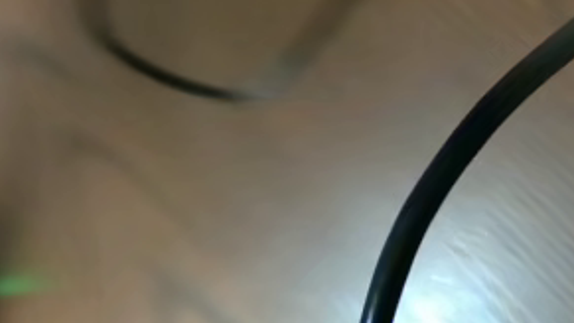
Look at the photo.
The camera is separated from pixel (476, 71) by 9.0 inches.
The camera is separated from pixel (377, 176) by 10.0 inches.
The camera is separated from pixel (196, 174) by 12.6 inches.
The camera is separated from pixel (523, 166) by 8.6 inches.
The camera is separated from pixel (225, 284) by 12.1 inches.
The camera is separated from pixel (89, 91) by 14.8 inches.
